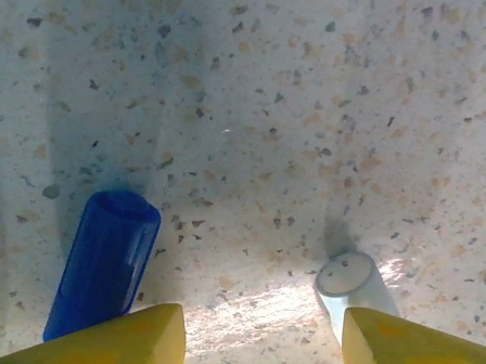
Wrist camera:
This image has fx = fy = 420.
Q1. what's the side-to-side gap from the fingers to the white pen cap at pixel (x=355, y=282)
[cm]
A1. Laterally, the white pen cap at pixel (x=355, y=282) lies away from the gripper tips by 2.3cm right.

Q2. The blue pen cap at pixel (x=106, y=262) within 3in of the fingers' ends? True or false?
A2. True.

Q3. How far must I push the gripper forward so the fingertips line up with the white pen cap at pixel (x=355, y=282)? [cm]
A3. Depth-wise, along the approach, the white pen cap at pixel (x=355, y=282) lies in front of the fingers by 1.4cm.

